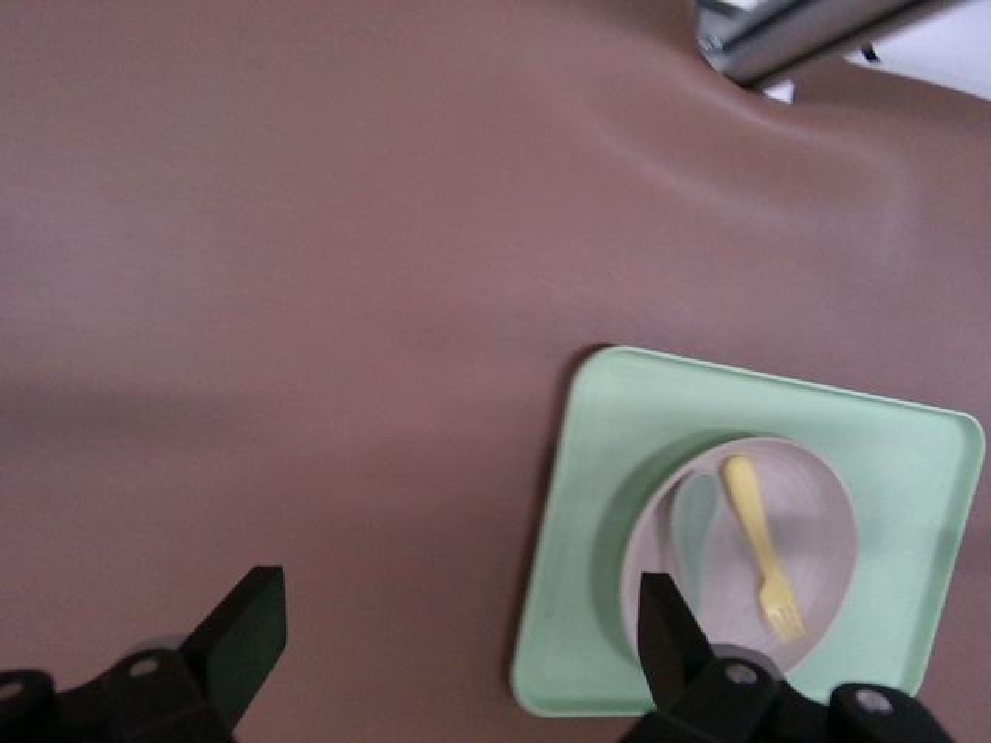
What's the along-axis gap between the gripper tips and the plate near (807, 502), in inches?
roughly 11.1in
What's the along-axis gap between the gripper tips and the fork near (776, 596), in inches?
roughly 10.7in
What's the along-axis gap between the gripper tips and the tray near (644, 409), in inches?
roughly 10.0in
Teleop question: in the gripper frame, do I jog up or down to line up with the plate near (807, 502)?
down
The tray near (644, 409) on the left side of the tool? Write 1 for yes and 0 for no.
0
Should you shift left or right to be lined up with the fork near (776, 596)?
right
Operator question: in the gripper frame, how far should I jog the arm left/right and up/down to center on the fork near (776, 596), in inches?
8.5in to the right, then 4.9in down
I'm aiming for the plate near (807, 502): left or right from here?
right
